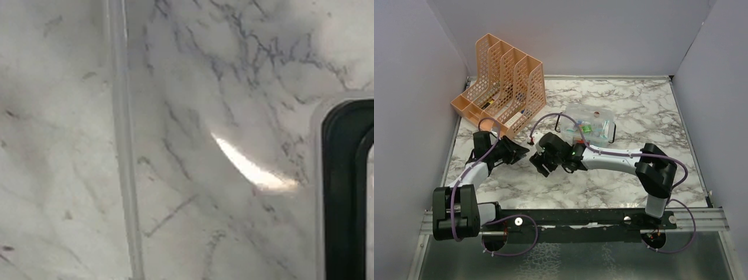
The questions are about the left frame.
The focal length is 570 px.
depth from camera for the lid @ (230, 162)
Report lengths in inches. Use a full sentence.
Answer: Along the camera's viewing axis, the lid @ (230, 162) is 8.3 in out.
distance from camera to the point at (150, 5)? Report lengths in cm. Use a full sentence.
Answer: Looking through the camera, the point at (150, 5) is about 21.9 cm away.
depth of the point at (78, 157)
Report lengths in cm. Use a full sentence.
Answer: The point at (78, 157) is at a depth of 22.3 cm.
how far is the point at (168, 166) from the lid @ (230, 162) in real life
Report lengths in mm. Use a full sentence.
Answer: In the real scene, the lid @ (230, 162) and the point at (168, 166) are separated by 23 mm, point to point.
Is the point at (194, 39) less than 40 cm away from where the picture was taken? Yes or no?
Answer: yes
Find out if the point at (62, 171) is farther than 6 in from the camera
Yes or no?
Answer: yes
